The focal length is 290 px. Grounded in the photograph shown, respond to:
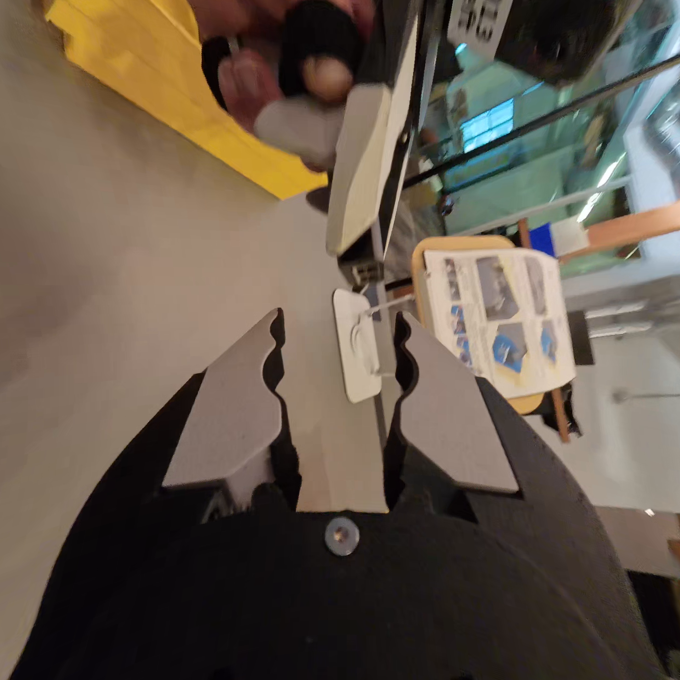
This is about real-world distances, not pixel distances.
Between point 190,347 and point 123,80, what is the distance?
0.248 meters

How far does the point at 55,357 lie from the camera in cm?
20.2

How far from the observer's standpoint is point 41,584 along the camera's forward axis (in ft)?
0.584

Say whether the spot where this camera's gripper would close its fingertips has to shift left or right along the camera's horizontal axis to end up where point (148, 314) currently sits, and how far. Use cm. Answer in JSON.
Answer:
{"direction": "left", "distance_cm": 17.5}

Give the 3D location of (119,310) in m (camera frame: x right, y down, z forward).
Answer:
(-0.186, -0.025, 0.241)

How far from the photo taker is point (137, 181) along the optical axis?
0.272 metres

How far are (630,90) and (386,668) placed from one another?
5.126 meters

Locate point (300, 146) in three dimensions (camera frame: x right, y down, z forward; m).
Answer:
(-0.016, -0.077, 0.113)

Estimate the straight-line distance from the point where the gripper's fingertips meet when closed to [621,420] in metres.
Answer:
5.062

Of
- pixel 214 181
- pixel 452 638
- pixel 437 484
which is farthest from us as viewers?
pixel 214 181

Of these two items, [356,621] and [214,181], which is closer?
[356,621]

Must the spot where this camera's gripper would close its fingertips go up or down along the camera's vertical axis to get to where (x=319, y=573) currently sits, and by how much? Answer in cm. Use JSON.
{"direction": "down", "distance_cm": 5.2}

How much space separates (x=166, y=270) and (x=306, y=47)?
24.1 centimetres

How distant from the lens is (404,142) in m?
0.171

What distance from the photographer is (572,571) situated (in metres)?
0.049

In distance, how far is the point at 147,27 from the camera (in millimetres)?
217

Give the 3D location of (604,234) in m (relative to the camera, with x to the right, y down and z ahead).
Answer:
(2.053, -0.814, 2.213)

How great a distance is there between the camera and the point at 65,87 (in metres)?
0.234

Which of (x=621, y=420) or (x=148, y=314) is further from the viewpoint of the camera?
(x=621, y=420)

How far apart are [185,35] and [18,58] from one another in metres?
0.122

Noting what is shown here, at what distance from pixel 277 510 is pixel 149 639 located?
0.023 metres

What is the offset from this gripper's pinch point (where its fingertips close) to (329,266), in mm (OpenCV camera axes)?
(-21, -132, 416)

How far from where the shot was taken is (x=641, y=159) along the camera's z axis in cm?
305.0

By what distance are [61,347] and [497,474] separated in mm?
276

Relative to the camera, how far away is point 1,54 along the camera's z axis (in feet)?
0.671

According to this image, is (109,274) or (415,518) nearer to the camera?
(415,518)

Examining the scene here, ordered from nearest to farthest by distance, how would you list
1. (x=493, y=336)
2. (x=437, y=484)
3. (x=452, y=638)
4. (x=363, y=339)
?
(x=452, y=638) < (x=437, y=484) < (x=493, y=336) < (x=363, y=339)
